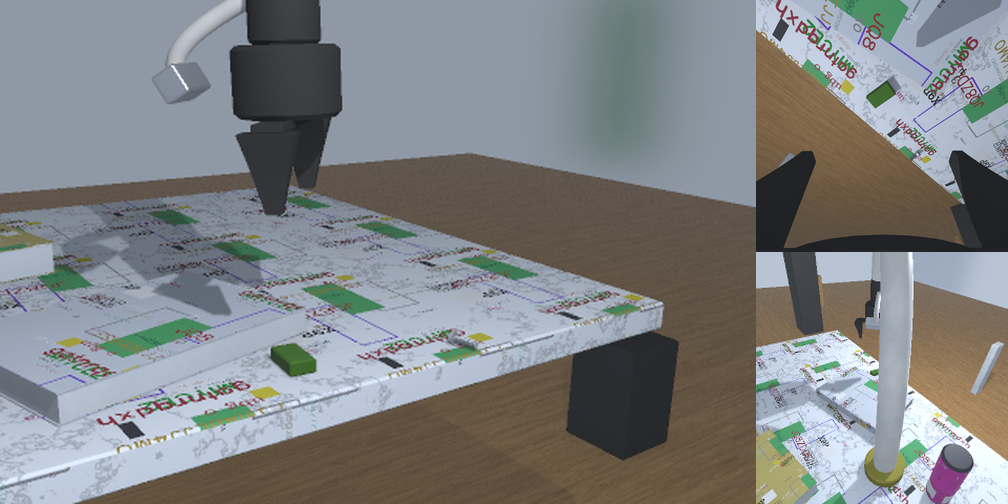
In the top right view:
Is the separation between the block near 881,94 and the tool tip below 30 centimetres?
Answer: yes
